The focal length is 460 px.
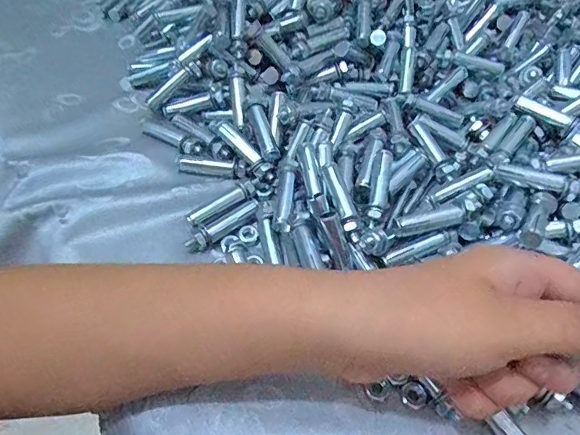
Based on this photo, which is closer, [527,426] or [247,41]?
[527,426]

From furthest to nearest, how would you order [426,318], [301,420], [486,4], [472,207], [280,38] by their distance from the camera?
[486,4]
[280,38]
[472,207]
[301,420]
[426,318]

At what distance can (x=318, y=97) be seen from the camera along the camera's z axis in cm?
34.3

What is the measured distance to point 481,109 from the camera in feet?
1.217

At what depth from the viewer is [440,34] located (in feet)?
1.318

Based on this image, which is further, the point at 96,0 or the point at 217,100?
the point at 96,0

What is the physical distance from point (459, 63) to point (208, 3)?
0.678 feet

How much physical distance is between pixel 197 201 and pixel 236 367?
0.128 metres

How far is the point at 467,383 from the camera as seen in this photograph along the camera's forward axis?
192 mm

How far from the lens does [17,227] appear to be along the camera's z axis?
0.993 ft

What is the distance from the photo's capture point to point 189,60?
365 mm

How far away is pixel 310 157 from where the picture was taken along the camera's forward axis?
1.007 feet

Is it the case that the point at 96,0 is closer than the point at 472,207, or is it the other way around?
the point at 472,207

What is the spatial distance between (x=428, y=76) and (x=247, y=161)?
0.179 meters

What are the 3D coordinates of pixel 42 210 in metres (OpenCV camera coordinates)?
(-0.163, -0.005, 0.303)

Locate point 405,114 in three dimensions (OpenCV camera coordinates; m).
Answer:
(0.085, -0.076, 0.342)

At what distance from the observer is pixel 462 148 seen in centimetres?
34.4

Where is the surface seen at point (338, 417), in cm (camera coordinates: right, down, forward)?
(2.5, 10.5, 24.2)

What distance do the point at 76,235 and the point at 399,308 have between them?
21.2cm

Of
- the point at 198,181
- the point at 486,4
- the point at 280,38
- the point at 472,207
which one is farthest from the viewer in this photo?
the point at 486,4

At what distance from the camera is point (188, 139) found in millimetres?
331

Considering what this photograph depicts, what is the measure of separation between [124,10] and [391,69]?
0.253 meters

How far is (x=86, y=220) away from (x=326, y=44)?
223mm
